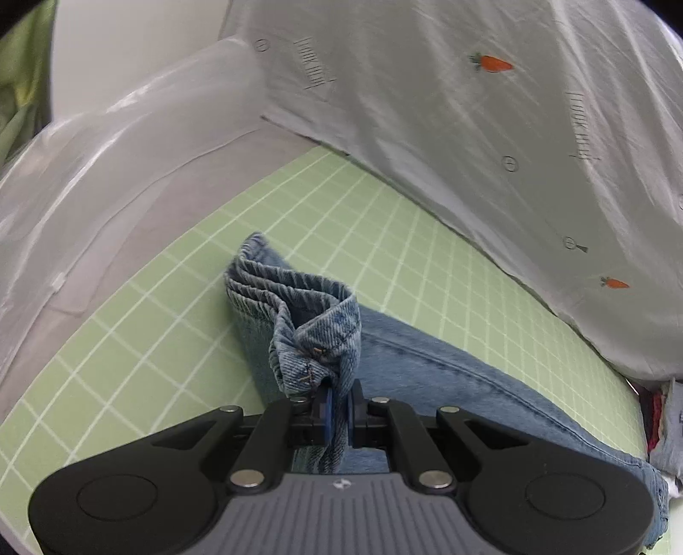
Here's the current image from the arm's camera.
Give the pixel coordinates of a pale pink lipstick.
I don't see the pale pink lipstick anywhere in the frame.

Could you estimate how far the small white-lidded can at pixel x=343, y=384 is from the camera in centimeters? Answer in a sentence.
No small white-lidded can in view, so I can't say.

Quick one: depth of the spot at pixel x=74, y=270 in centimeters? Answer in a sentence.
The picture puts the spot at pixel x=74, y=270 at a depth of 20.1 cm.

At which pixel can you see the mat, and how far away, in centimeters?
x=298, y=205, 38.1 cm

